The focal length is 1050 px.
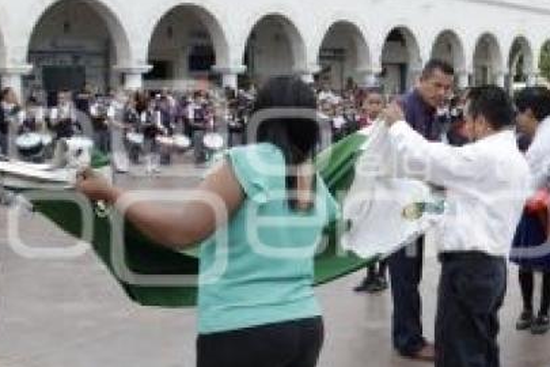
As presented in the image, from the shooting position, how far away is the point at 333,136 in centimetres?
2114

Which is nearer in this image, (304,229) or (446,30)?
(304,229)

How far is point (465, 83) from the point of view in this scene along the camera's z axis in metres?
38.9

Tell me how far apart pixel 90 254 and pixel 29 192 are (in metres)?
7.45

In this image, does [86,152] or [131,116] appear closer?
[86,152]

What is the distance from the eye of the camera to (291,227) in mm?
3347

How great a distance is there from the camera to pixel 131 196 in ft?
10.7

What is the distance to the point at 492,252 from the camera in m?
4.80

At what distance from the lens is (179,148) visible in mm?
21587

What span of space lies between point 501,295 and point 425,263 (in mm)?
5639

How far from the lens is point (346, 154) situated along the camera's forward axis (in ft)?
16.1

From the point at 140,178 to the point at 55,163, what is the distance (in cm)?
1557

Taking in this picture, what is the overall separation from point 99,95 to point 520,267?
1759cm

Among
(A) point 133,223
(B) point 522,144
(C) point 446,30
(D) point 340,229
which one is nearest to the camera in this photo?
(A) point 133,223

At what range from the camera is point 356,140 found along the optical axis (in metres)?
4.93

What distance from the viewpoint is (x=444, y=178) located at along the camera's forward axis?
4.71 meters

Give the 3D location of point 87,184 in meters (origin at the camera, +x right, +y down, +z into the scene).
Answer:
(-0.54, 0.00, 3.15)

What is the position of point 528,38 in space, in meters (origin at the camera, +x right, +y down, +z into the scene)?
(10.55, -6.03, 43.09)

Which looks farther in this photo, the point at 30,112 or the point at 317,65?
the point at 317,65

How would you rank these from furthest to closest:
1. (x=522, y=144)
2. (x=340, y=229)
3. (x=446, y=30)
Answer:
1. (x=446, y=30)
2. (x=522, y=144)
3. (x=340, y=229)

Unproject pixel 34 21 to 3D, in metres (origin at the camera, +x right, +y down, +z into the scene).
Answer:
(-4.95, -3.36, 22.53)

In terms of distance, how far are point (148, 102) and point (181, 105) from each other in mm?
1430

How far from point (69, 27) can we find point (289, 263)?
2442 centimetres
